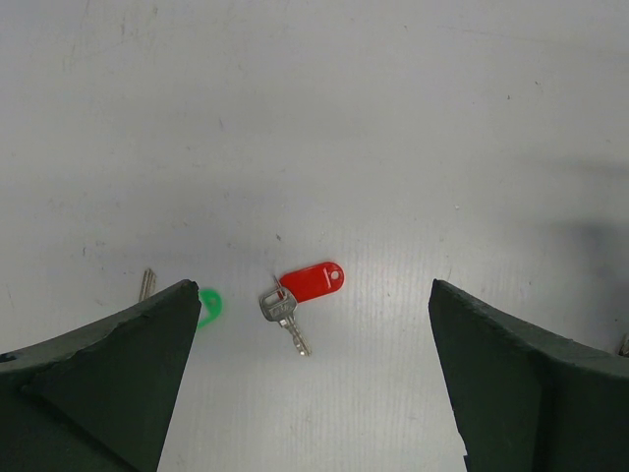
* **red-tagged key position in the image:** (313, 280)
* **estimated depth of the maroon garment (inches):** Not in this picture
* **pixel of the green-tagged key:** (209, 305)
